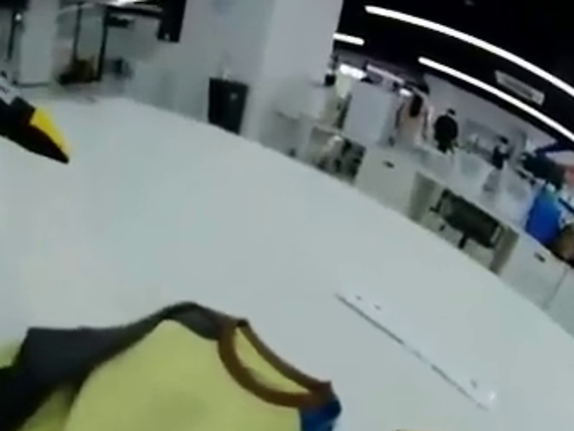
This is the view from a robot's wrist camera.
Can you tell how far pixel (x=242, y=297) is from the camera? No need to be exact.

46 centimetres

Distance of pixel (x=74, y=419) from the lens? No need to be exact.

21 centimetres

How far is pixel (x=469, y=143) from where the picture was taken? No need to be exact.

754 centimetres

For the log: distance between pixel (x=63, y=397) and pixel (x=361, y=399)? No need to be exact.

31 centimetres

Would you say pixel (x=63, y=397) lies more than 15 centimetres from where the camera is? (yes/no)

yes

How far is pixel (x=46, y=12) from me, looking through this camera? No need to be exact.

528 centimetres

